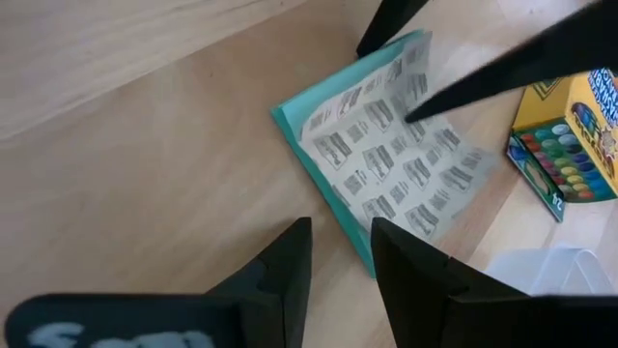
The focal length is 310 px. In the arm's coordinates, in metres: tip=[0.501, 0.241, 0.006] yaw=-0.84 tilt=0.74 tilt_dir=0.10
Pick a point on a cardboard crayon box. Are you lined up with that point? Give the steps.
Cardboard crayon box: pixel (570, 145)
Going straight down, the gripper lands at: (326, 229)
Gap right in the image ≈ 0.143 m
Gap up in the image ≈ 0.048 m
Image right, in the arm's axes = (cos(yaw), sin(yaw)) = (cos(-0.84), sin(-0.84)) = (0.667, -0.745)
Image up, in the arm's axes = (-sin(yaw), cos(yaw)) = (0.745, 0.667)
Move = gap right × image right + gap up × image up = 0.143 × (0.667, -0.745) + 0.048 × (0.745, 0.667) = (0.131, -0.075) m
Goal = tip + move = (0.501, 0.241) + (0.131, -0.075) = (0.632, 0.166) m
Distance to move = √(0.131² + (-0.075)²) = 0.151 m
Lined up (within 0.02 m)? 0.151 ≥ 0.02, so no
